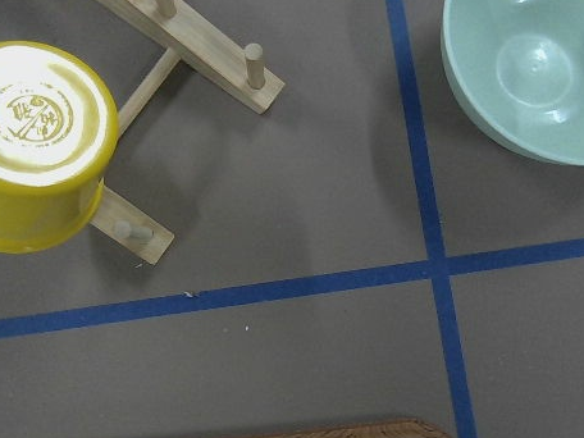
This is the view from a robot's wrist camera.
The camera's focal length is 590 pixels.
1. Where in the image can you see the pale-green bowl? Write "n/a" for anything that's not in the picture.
[576, 27]
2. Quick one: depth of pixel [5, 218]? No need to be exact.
It's about 24 centimetres away.
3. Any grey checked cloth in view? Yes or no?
No.
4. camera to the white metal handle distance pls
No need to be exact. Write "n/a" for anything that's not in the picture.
n/a
